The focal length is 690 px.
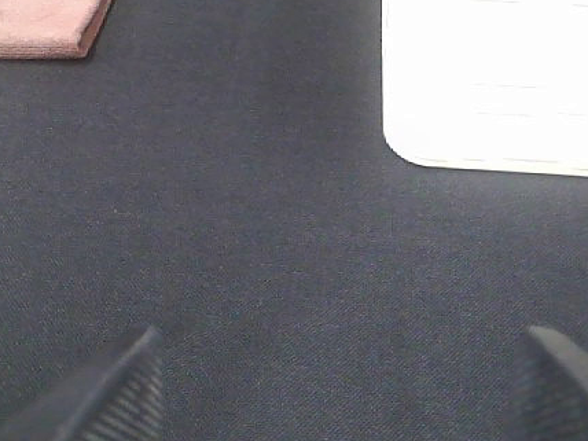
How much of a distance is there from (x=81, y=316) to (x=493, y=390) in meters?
0.23

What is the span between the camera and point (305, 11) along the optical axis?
57.3 centimetres

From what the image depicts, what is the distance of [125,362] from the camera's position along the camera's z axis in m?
0.10

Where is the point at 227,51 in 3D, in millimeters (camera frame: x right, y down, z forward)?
(-52, -132, 539)

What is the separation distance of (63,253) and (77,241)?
1.1 cm

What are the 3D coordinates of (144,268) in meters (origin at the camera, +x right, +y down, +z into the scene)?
(-0.088, 0.028, 0.416)

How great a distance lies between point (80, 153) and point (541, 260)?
0.31m

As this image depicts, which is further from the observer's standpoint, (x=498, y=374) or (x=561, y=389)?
(x=498, y=374)

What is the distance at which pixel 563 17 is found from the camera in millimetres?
334

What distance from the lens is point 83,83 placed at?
0.51 meters

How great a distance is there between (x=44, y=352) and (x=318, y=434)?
0.501 ft

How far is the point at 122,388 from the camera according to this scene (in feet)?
0.34

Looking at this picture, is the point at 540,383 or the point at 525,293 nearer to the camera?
the point at 540,383

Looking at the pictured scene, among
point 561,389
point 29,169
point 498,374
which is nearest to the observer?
point 561,389

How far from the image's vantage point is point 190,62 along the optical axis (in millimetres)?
530

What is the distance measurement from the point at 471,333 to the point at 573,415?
30.3 centimetres

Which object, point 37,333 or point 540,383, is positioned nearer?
point 540,383

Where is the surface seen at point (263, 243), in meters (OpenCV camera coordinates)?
(-0.019, 0.014, 0.427)

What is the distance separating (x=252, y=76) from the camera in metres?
0.52

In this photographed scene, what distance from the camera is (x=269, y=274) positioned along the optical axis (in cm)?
41.4

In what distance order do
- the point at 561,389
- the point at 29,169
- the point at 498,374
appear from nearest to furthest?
the point at 561,389
the point at 498,374
the point at 29,169

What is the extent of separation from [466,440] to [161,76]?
1.095 feet

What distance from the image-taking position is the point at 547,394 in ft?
0.34
